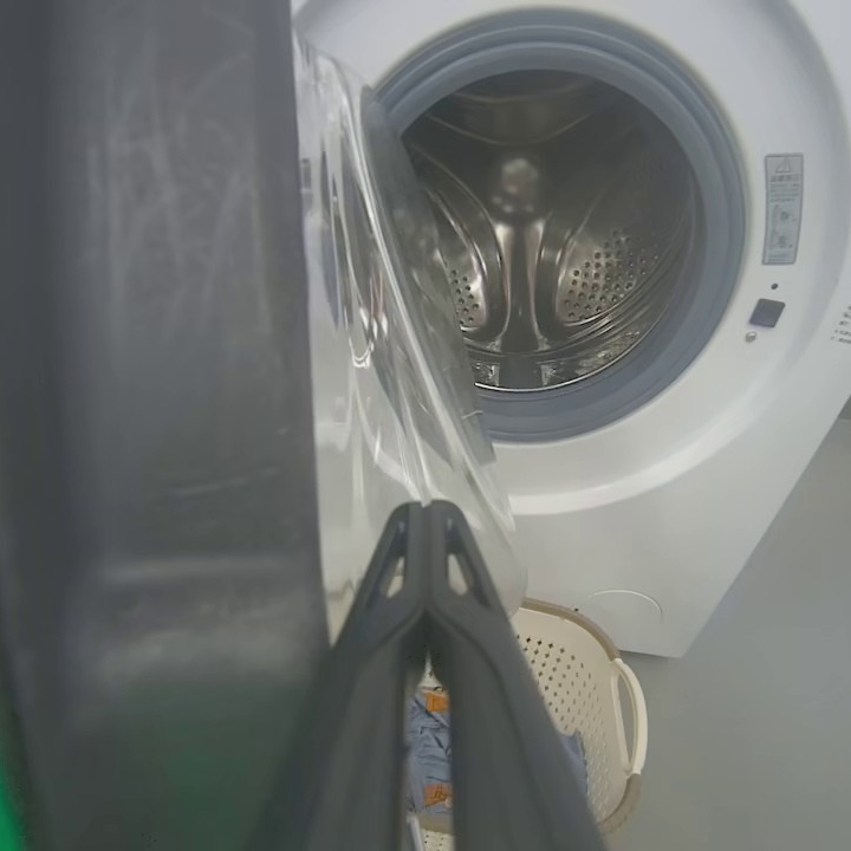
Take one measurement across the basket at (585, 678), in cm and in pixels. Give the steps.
True span ≈ 17.8 cm
Edge pixels: (554, 606), (636, 797)
Apparent span = √((636 - 554)² + (797 - 606)²) = 208 px
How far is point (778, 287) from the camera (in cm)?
44.2
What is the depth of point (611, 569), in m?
0.610
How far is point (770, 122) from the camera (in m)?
0.377
